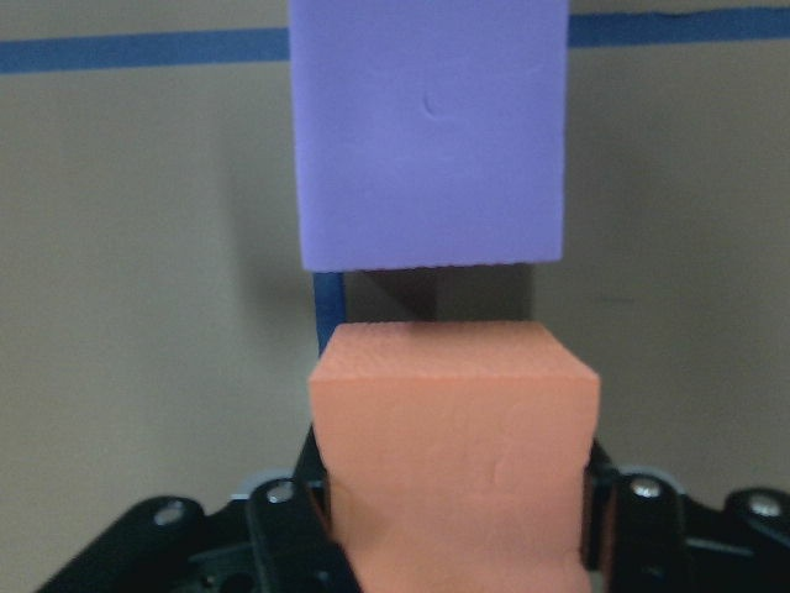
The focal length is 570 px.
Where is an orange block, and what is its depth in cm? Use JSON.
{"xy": [457, 426], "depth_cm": 12.2}
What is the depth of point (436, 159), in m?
0.116
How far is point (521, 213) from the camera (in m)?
0.117
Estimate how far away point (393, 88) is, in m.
0.115
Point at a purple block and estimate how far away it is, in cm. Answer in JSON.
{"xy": [428, 101], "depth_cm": 11.5}
